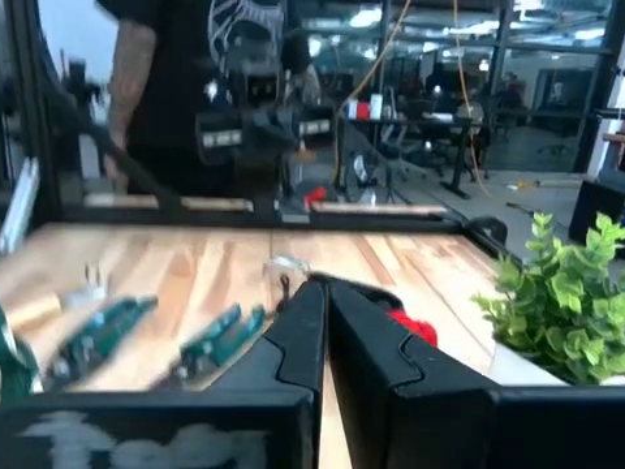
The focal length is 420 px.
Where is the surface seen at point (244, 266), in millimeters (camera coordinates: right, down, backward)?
(-96, 44, -588)

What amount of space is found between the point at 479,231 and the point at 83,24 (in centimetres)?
222.9

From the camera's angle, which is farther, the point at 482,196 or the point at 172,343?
the point at 482,196

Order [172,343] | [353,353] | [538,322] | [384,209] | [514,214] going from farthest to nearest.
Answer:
[514,214]
[384,209]
[172,343]
[538,322]
[353,353]

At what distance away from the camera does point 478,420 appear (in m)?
0.039

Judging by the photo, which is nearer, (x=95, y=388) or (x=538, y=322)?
(x=538, y=322)

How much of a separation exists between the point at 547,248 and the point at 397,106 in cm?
439.5

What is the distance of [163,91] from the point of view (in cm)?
79.7

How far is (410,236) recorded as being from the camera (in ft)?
2.466

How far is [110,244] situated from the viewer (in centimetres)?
62.7

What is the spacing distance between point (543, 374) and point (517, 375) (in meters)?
0.025

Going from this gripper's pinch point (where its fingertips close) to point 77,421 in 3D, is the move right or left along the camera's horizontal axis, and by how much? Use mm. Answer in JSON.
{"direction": "left", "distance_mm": 25}

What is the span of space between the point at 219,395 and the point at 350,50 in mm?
4414

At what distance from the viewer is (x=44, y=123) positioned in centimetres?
63.1

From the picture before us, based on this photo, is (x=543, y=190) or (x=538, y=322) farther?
(x=543, y=190)

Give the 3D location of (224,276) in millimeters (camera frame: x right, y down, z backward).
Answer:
(-117, 56, -557)

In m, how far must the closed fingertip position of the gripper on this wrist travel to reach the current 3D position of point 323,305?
0.019

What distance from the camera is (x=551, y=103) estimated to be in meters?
4.634

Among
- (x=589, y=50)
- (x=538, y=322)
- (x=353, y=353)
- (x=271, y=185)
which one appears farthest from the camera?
(x=589, y=50)

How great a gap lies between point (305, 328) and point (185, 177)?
816mm

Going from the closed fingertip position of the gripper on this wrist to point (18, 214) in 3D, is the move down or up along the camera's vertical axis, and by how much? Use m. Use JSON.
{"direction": "up", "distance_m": 0.048}

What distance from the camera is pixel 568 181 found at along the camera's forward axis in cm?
492.2

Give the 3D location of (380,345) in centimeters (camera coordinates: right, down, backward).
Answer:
(1.1, 1.9, -7.2)

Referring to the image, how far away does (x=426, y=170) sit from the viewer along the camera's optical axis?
15.333 feet

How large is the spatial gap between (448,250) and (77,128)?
2.039ft

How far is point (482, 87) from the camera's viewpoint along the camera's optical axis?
14.776 ft

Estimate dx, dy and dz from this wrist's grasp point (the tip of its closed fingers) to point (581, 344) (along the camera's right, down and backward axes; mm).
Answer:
(163, 51, -163)
